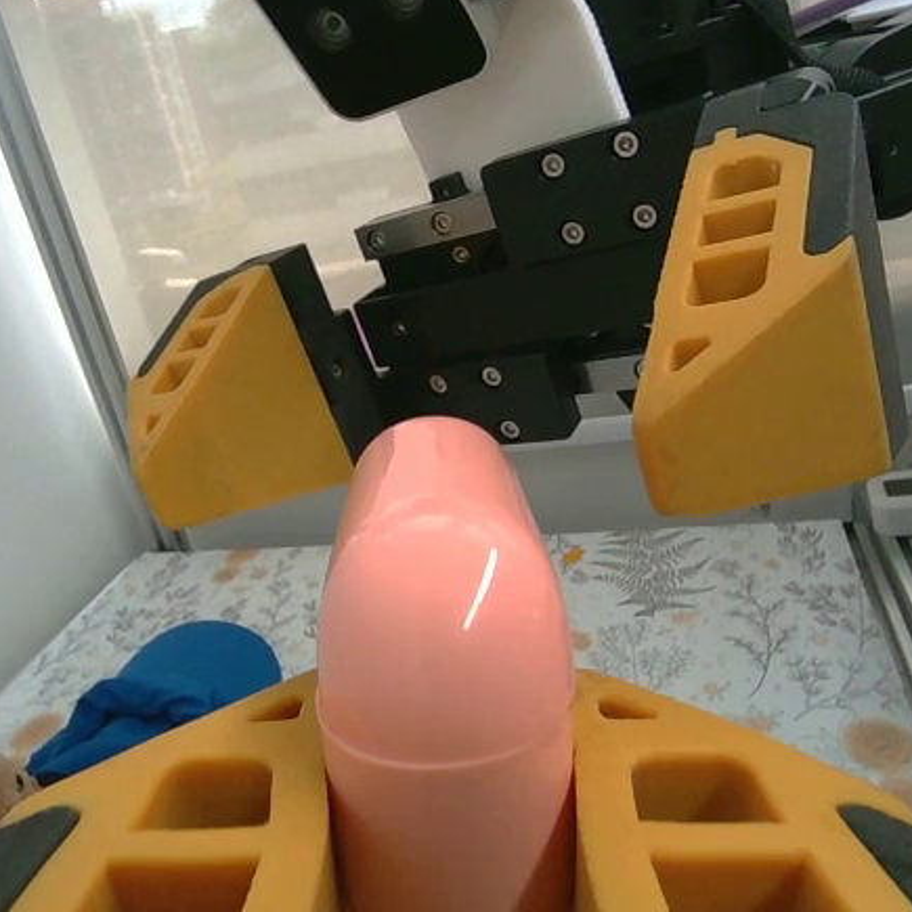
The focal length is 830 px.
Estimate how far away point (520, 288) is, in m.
0.189
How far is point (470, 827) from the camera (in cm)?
6.0
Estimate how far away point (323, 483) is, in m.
0.199
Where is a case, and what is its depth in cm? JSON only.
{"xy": [445, 621], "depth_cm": 6.1}
